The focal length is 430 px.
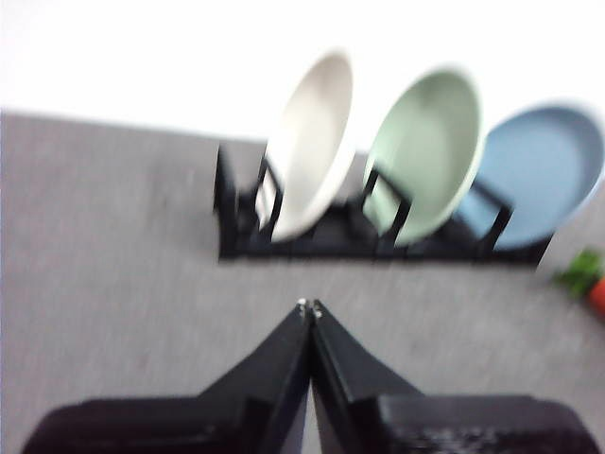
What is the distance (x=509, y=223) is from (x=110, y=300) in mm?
463

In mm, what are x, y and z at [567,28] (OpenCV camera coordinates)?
(506, -390, 843)

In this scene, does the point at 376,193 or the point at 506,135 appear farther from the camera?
the point at 506,135

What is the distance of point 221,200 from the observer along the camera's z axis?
1.459 feet

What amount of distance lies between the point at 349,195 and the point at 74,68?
47.0cm

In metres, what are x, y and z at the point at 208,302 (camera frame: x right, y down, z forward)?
(-0.088, 0.065, 0.376)

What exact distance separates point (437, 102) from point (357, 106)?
170 millimetres

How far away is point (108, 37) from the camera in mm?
661

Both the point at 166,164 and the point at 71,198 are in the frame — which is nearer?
the point at 71,198

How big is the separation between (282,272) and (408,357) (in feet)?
0.483

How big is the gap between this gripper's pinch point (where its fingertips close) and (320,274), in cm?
31.6

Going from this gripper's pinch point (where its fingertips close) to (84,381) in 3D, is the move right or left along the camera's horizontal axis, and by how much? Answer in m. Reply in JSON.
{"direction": "left", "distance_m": 0.148}

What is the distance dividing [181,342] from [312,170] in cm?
22.7

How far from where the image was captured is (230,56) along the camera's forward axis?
717 millimetres

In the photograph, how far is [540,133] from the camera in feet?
1.893

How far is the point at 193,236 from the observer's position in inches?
18.17

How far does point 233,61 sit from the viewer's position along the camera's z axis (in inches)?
28.46

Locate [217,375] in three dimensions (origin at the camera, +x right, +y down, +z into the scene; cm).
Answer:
(-6.6, 10.6, 30.9)

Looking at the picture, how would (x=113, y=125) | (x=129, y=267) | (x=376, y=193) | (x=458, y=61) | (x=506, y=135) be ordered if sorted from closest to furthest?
(x=129, y=267) < (x=376, y=193) < (x=506, y=135) < (x=113, y=125) < (x=458, y=61)

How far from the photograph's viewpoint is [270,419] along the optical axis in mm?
73

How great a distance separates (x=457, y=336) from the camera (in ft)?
1.313

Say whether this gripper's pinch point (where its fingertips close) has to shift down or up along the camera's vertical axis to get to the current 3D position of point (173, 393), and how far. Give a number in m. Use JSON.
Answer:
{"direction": "down", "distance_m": 0.085}

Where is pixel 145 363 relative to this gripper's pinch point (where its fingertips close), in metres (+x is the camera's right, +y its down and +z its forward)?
(-0.117, 0.070, 0.174)

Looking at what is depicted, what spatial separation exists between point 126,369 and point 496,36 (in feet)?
2.768

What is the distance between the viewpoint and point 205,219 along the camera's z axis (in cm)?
49.9

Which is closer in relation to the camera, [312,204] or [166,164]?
[312,204]

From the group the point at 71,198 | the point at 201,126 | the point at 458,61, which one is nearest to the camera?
the point at 71,198
